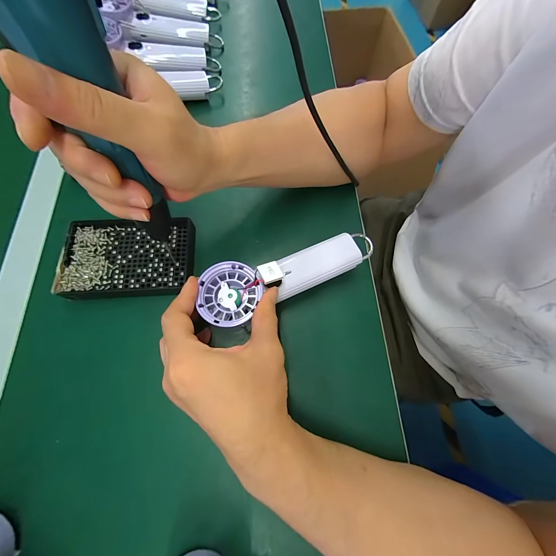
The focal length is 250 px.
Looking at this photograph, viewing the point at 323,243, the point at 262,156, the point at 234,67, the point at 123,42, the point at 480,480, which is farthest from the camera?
the point at 480,480

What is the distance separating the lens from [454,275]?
1.013ft

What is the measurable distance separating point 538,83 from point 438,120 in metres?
0.074

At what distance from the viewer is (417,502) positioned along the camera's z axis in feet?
0.610

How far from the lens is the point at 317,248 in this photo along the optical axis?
27.2 centimetres

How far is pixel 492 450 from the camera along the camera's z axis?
83.3 centimetres

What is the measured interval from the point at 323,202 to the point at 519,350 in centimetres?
26.2

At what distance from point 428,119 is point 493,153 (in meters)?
0.068

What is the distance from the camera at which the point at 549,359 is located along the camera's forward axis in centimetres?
20.8

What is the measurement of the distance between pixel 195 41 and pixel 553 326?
1.943 ft

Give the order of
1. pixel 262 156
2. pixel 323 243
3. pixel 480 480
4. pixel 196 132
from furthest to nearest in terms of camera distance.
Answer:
pixel 480 480
pixel 323 243
pixel 262 156
pixel 196 132

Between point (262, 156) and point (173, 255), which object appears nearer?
point (262, 156)

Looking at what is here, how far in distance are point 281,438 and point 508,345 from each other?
0.230 meters

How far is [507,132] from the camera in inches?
8.42

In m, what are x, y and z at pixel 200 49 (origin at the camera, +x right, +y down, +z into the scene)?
(-0.124, -0.366, 0.404)

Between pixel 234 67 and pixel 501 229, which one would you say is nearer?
pixel 501 229

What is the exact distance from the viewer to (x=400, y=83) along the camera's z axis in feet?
0.914

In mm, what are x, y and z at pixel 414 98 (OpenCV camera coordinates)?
(136, -179, 253)

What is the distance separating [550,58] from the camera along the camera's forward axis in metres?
0.171

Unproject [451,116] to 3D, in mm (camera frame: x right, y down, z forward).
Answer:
(164, -153, 239)

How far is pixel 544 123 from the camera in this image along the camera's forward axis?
190 mm

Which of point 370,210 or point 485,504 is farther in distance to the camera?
point 370,210

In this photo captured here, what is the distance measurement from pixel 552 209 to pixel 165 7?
0.610 meters
